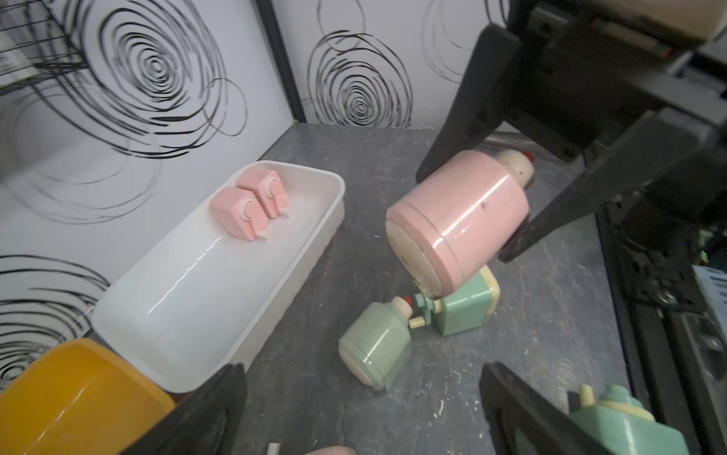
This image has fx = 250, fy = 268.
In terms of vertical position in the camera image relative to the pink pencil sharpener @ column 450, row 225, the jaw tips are further down.
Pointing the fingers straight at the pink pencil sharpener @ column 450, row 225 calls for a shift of 42 mm to the right and 36 mm up.
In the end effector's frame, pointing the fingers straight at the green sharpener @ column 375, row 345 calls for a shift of 13 mm to the right and 112 mm down.
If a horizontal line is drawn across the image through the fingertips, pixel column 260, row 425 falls below it.
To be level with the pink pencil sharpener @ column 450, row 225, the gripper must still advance 45 mm.
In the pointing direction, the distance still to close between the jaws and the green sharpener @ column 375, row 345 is 106 mm.
